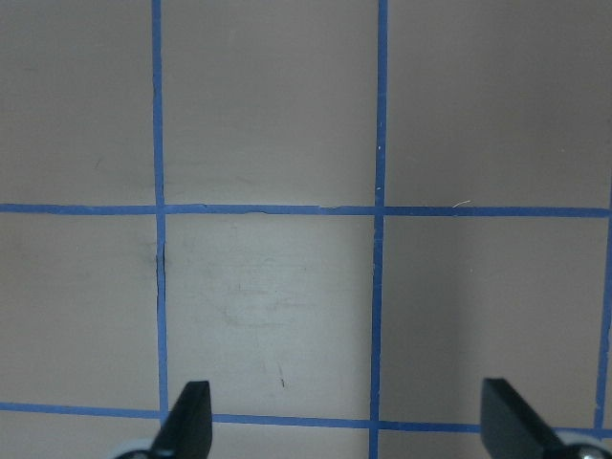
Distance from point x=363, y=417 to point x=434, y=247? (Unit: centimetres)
About 20.5 centimetres.
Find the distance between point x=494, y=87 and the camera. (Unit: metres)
About 0.454 metres.
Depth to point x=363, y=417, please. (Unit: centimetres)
About 49.3 centimetres.
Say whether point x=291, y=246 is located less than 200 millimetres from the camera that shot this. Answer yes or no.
No.
